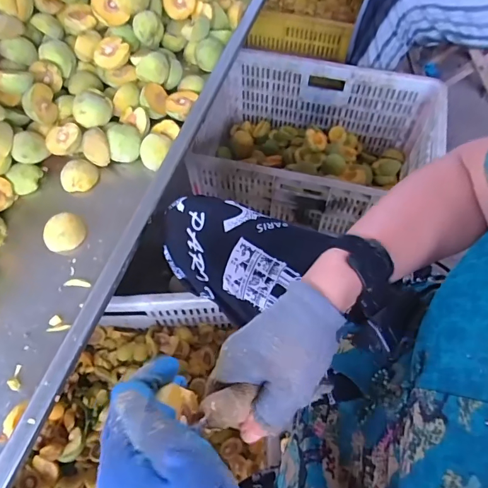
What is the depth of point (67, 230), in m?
0.561
